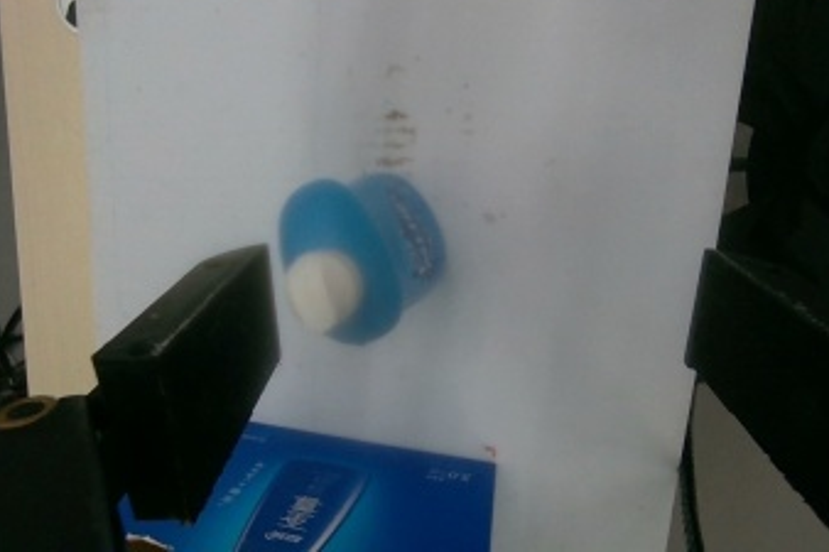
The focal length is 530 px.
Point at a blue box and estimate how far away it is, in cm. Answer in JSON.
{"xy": [315, 504], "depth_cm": 36.1}
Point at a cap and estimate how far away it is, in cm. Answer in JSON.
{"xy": [320, 290], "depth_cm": 22.1}
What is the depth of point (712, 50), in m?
0.358
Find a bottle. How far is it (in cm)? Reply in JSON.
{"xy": [381, 251], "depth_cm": 25.4}
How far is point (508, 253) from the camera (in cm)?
40.2
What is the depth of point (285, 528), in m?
0.336
